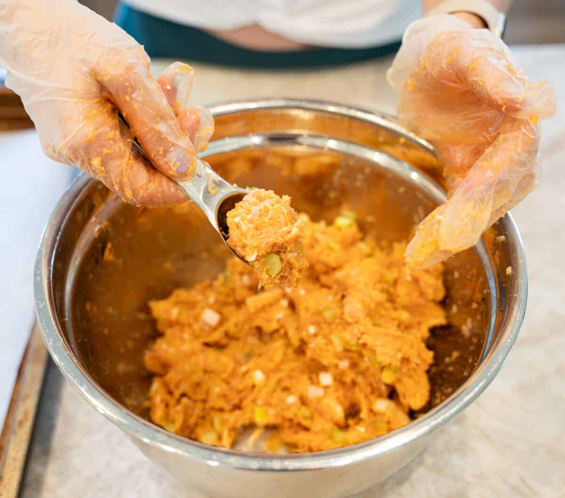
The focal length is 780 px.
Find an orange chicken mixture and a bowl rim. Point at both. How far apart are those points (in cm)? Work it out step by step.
Orange chicken mixture: at (299, 347), depth ≈ 54.6 cm
Bowl rim: at (246, 456), depth ≈ 37.9 cm
Gap in the image plane ≈ 4.3 cm
Depth gap = 54.6 - 37.9 = 16.7 cm
Straight-line distance = sqrt(gap in the image plane^2 + depth gap^2) = sqrt(4.3^2 + 16.7^2) = 17.2 cm
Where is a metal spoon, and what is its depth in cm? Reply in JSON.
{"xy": [208, 194], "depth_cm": 45.6}
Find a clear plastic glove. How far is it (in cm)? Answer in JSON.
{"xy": [468, 127], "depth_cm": 47.6}
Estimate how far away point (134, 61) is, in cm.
41.6
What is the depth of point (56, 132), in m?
0.418
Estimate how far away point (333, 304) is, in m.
0.541
